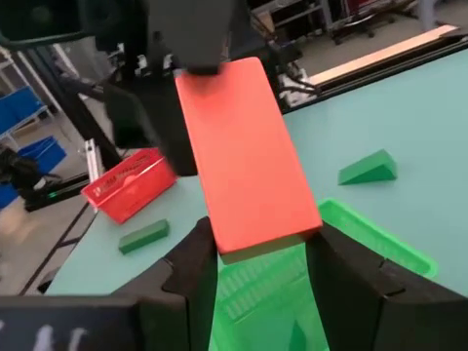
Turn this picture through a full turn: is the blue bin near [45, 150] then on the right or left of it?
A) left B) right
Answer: A
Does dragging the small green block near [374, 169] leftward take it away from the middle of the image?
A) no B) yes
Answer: A
